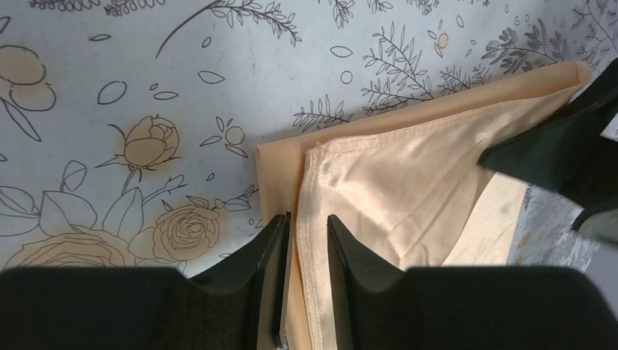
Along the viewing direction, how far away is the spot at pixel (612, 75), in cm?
About 21.5 cm
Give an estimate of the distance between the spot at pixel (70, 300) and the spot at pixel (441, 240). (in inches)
About 9.4 in
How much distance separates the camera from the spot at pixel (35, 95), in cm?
About 8.9 cm
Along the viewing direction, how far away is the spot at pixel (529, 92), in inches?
About 8.4 in
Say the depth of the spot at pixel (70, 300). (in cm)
About 3.2 cm
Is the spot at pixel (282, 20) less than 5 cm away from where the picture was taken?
No
